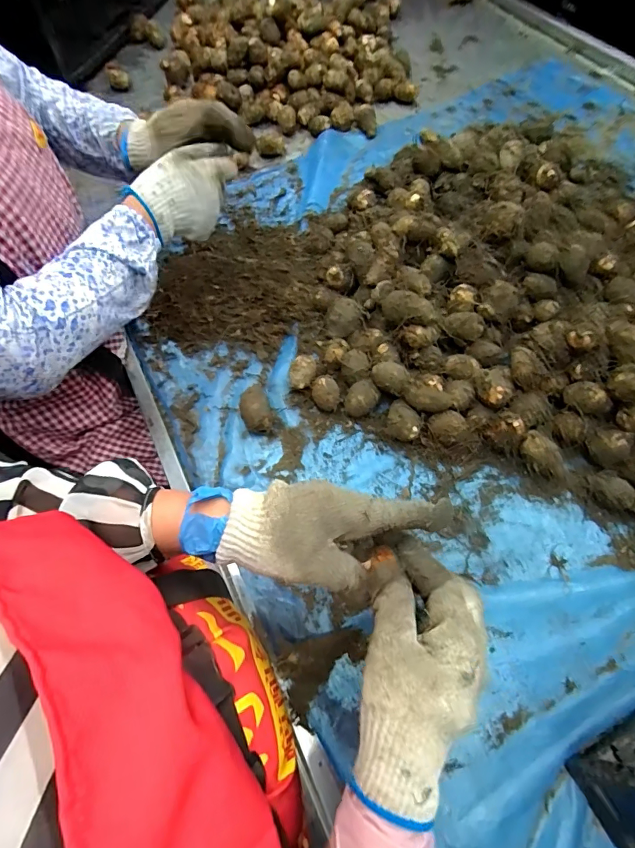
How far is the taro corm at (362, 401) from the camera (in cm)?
54.1
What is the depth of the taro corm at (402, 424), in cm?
52.0
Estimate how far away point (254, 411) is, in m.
0.530
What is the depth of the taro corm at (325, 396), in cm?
54.7
